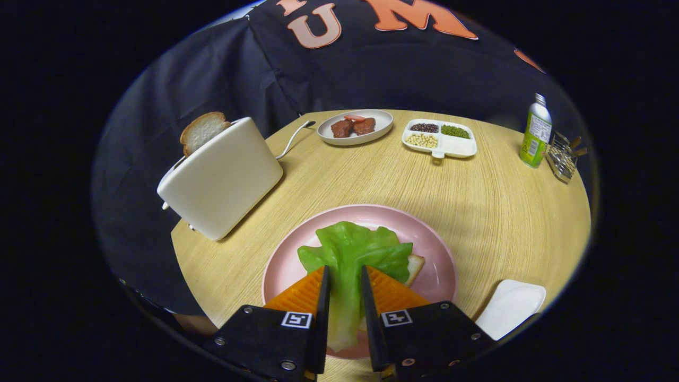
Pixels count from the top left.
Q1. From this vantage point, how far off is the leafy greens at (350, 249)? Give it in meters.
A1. roughly 0.151 m

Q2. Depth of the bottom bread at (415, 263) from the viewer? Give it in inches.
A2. roughly 5.7 in

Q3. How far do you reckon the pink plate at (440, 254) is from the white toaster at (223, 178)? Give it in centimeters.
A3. roughly 31.1 cm

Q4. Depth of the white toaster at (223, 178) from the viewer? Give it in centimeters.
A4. roughly 22.5 cm

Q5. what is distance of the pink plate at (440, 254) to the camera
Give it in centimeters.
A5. roughly 14.1 cm

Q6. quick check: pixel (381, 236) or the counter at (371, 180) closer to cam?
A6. pixel (381, 236)

